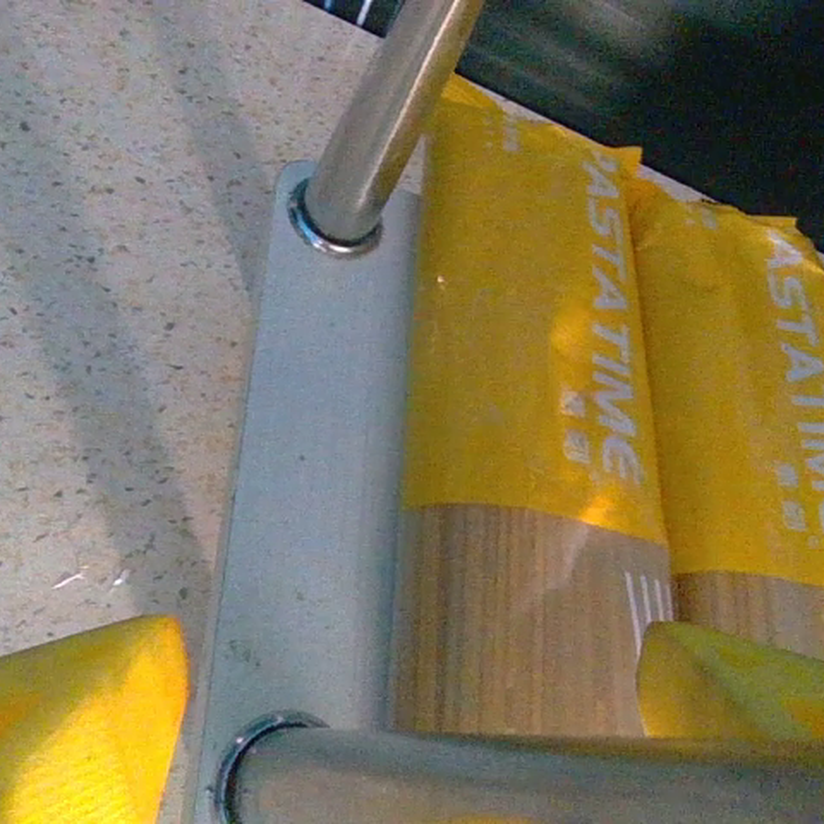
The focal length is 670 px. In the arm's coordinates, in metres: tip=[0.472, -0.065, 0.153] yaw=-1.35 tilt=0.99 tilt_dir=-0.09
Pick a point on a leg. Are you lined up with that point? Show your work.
Leg: pixel (383, 103)
Spot straight below the gripper: (275, 684)
Error right in the image ≈ 0.000 m
Error up in the image ≈ 0.130 m
Image right, in the arm's axes = (cos(yaw), sin(yaw)) = (cos(-1.35), sin(-1.35)) = (0.219, -0.976)
Image up, in the arm's axes = (-sin(yaw), cos(yaw)) = (0.976, 0.219)
Move = error right * image right + error up * image up = 0.000 * (0.219, -0.976) + 0.130 * (0.976, 0.219) = (0.127, 0.028) m
Target = tip + move = (0.472, -0.065) + (0.127, 0.028) = (0.599, -0.037) m
Length of the move = sqrt(0.127^2 + 0.028^2) = 0.130 m
Lined up (within 0.02 m)? 0.130 >= 0.02, so no
